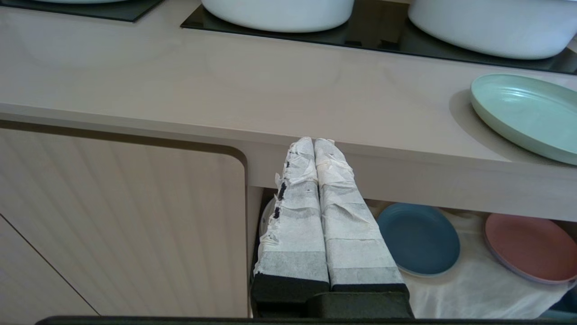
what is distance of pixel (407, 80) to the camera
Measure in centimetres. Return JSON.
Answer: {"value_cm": 42.7}
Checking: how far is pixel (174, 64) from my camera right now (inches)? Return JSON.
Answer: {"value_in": 15.6}
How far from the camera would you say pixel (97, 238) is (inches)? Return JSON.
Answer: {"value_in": 19.3}
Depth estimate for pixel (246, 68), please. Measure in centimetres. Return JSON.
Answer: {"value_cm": 40.4}
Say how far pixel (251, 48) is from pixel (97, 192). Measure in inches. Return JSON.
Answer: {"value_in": 12.1}
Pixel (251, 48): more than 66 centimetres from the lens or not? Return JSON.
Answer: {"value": false}
